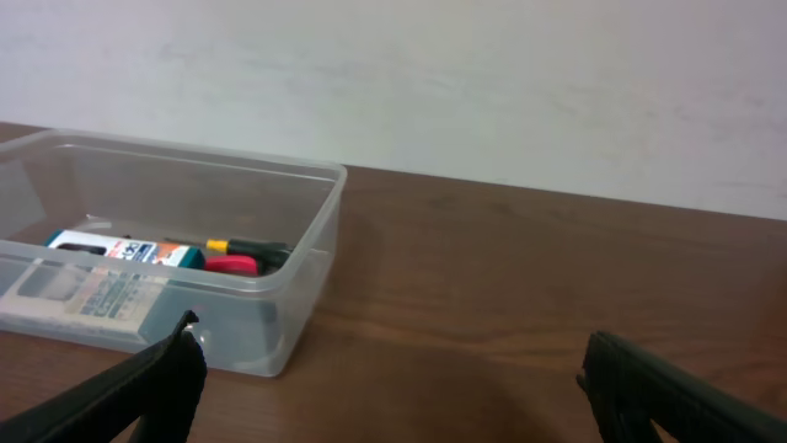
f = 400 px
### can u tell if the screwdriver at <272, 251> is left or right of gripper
From what I can see, left.

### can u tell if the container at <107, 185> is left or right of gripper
From what I can see, left.

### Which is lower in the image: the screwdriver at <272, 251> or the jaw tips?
The jaw tips are lower in the image.

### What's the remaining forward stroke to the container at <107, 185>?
32.4cm.

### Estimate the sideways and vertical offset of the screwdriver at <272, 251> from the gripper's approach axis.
Move the gripper 11.2cm to the left and 11.1cm down.

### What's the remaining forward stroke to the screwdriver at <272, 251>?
25.5cm or so.

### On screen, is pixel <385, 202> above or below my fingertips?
Pixel <385, 202> appears above the fingertips in the frame.

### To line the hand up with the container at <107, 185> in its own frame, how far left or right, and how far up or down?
Aligning the claw with the container at <107, 185> in the gripper's frame takes 30.3cm to the left and 7.0cm down.

